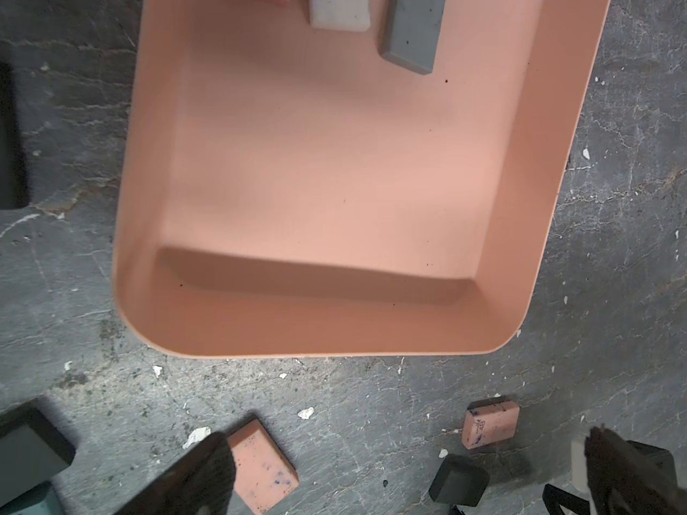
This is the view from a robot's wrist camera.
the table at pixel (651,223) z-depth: 0.268m
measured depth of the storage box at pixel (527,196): 0.187m
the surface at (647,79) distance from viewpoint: 0.230m
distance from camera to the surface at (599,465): 0.081m
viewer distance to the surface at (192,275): 0.169m
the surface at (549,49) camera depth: 0.181m
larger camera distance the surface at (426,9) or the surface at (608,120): The surface at (608,120)
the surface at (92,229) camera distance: 0.159m
